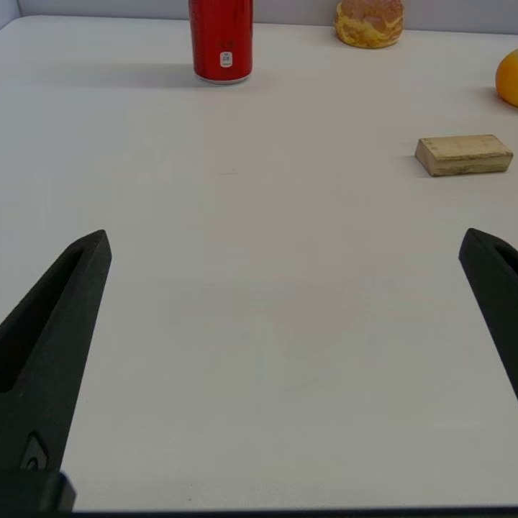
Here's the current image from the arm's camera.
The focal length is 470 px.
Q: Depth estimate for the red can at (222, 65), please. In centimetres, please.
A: 42.7 cm
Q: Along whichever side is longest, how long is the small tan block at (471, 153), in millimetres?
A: 67 mm
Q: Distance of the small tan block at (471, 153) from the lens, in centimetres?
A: 33.2 cm
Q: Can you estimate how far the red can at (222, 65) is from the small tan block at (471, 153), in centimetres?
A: 23.3 cm
